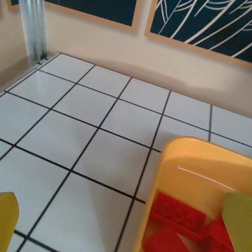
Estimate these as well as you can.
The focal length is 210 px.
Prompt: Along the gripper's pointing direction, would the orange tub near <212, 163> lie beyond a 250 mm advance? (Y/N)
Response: N

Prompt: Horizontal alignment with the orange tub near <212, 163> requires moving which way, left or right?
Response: My answer: right.

